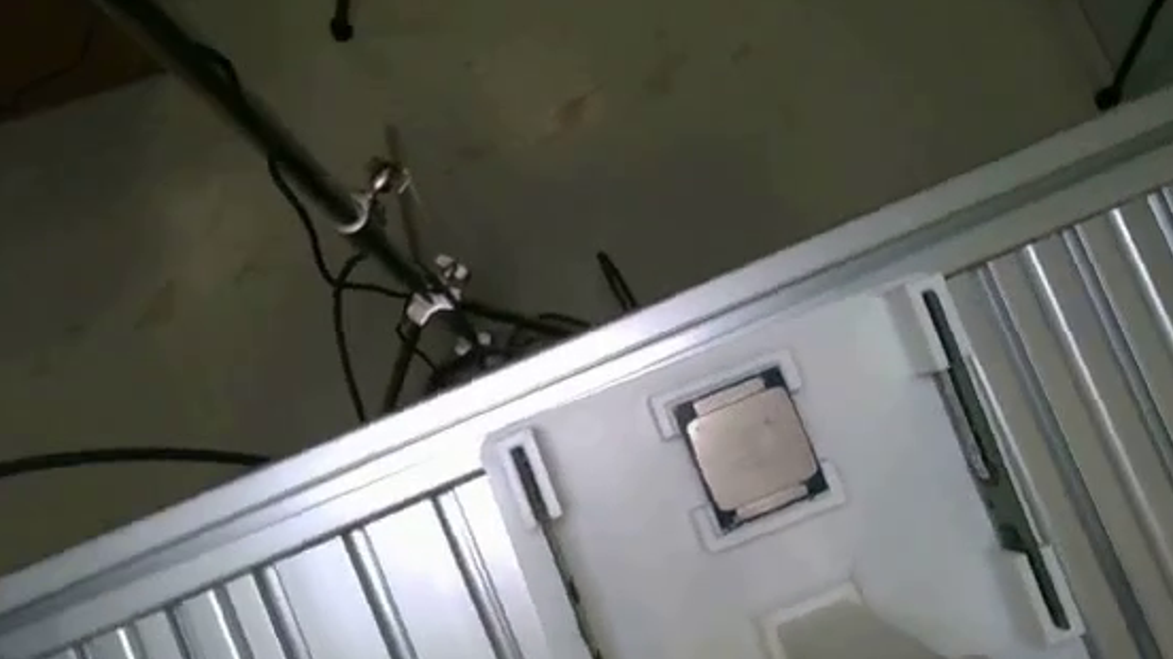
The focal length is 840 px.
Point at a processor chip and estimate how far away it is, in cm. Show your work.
Position in the image: (746, 432)
Opposite edges: (726, 387), (775, 510)
Span in pixels = √((775 - 726)² + (510 - 387)²) = 132 px
Real span ≈ 5.0 cm
Distance from the camera = focal length · real span / span in pixels = 840 · 5.0 / 132 = 31.8 cm
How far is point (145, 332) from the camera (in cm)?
121.4
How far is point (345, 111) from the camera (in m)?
1.23
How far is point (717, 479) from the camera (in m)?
0.32
